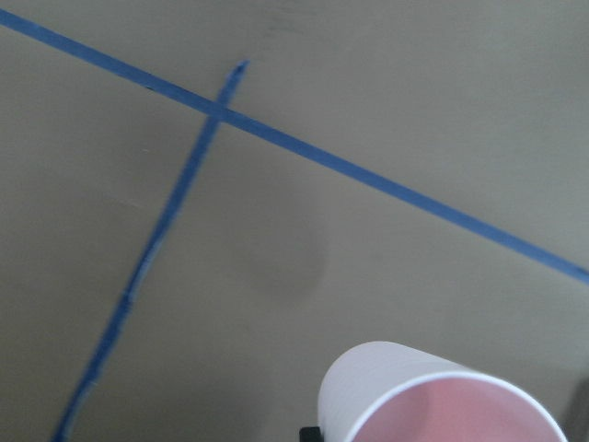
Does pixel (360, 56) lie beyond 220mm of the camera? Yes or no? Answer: Yes
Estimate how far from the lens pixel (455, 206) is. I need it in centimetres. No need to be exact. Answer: 33cm
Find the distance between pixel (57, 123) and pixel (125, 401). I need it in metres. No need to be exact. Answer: 0.19m
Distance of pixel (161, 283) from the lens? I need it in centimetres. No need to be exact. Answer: 30cm
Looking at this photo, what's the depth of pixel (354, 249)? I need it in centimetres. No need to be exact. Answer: 32cm
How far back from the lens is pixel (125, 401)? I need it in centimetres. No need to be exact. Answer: 29cm
